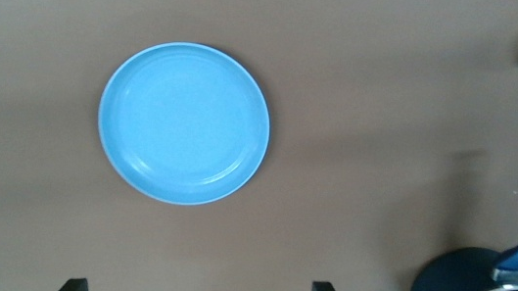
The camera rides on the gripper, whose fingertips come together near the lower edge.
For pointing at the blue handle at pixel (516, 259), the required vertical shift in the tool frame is down.
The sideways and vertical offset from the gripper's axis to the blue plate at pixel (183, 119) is 4 centimeters left and 7 centimeters up.
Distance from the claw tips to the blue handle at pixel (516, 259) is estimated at 44 centimeters.
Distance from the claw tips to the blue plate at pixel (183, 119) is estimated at 31 centimeters.
